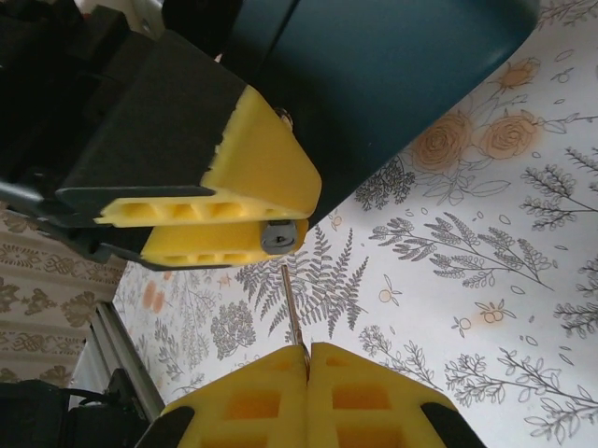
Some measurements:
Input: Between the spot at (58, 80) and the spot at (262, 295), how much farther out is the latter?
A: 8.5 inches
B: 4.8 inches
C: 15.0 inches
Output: A
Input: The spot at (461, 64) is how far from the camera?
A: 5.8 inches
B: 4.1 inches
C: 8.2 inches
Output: B
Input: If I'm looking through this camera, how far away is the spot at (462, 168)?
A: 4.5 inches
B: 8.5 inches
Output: B
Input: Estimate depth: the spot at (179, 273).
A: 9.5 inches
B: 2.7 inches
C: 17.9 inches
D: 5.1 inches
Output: C
